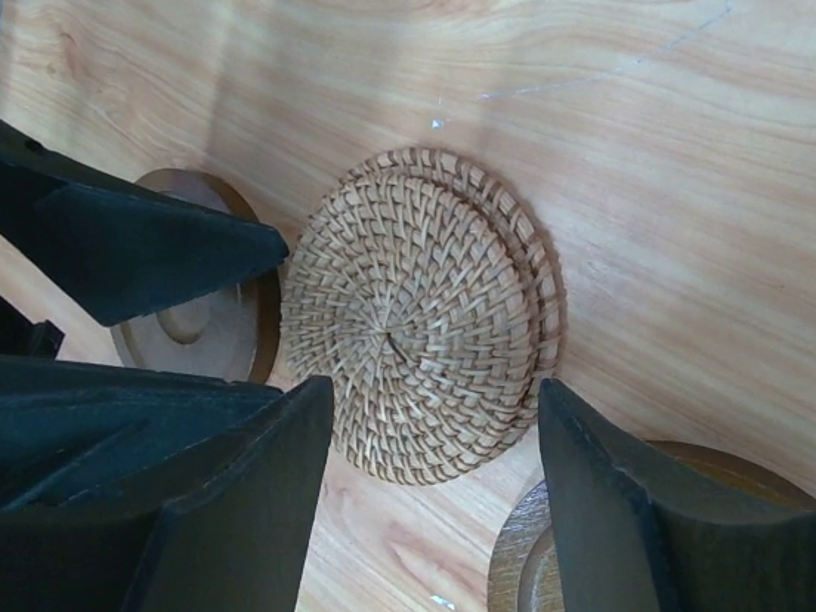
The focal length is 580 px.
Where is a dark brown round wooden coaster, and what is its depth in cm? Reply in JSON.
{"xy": [221, 334], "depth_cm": 23.6}
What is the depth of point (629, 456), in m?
0.093
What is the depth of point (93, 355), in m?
0.306
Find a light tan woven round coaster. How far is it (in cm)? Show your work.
Location: (405, 306)
Edge pixels: (332, 194), (487, 458)
Span in pixels = √((487 − 332)² + (458 − 194)²) = 306 px
True span ≈ 9.8 cm
Distance = focal length × true span ÷ span in pixels = 580 × 9.8 ÷ 306 = 18.6 cm
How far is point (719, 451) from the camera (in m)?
0.148
